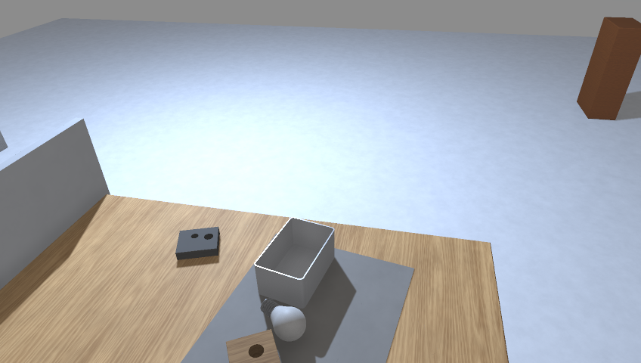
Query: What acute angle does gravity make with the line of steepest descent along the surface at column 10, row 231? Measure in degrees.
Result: 0 degrees
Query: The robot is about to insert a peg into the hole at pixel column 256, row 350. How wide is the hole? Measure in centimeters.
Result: 2 cm
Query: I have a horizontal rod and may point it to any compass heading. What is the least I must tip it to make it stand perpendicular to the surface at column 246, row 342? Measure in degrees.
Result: 90 degrees
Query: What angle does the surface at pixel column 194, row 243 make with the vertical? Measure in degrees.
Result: 90 degrees
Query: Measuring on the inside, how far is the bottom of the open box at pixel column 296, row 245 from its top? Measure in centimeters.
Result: 7 cm
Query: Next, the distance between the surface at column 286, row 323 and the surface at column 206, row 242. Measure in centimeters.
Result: 28 cm
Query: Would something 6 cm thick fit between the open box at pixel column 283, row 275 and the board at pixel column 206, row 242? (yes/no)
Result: Yes
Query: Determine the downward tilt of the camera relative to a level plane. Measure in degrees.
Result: 33 degrees
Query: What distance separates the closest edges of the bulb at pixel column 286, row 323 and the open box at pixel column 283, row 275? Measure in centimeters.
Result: 2 cm
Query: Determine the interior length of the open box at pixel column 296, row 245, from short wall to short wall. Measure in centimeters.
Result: 14 cm
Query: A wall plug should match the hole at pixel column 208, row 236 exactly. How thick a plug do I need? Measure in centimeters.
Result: 2 cm
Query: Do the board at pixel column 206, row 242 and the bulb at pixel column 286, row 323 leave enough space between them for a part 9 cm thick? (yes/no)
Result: Yes
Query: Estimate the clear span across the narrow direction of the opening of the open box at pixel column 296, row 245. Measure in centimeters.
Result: 9 cm
